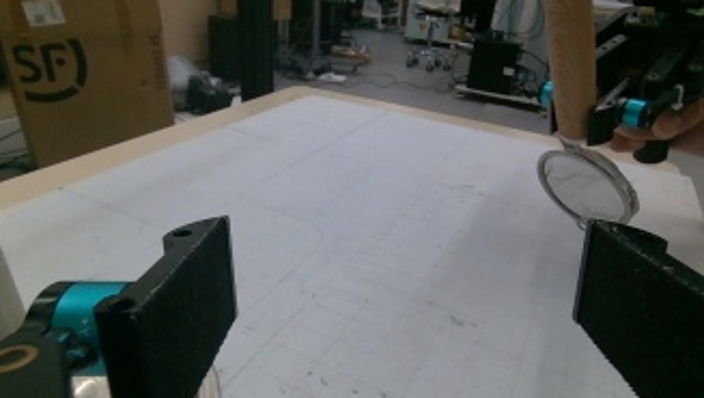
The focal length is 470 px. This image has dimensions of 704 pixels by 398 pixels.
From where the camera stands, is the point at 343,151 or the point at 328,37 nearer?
the point at 343,151

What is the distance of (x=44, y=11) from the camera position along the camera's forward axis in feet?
5.177

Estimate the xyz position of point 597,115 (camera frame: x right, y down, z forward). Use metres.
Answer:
(0.133, -0.045, 0.252)

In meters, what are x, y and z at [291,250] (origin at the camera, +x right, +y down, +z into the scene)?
(-0.043, 0.037, 0.336)

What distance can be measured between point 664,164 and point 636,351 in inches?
22.92

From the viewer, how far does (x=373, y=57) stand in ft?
13.744

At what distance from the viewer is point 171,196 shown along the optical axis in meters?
0.398

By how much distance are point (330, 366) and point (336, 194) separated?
0.660 ft

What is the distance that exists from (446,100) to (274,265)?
9.871ft

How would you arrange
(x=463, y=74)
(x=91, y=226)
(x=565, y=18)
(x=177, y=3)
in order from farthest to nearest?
(x=463, y=74) → (x=177, y=3) → (x=91, y=226) → (x=565, y=18)

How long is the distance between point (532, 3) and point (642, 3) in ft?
11.073

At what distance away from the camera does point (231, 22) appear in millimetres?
3003

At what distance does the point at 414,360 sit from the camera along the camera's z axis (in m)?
0.249

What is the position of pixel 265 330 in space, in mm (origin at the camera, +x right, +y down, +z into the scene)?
(-49, 75, 262)

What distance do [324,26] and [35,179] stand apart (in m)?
3.638

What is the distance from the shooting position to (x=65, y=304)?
0.076 m

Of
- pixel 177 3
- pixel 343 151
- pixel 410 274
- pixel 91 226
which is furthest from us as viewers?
pixel 177 3

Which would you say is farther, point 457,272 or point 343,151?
point 343,151

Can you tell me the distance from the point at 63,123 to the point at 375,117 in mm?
1565

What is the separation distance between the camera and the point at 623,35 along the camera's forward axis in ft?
1.002

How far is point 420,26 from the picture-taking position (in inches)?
171.07

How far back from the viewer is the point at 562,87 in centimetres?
25.1

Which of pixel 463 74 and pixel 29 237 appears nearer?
pixel 29 237
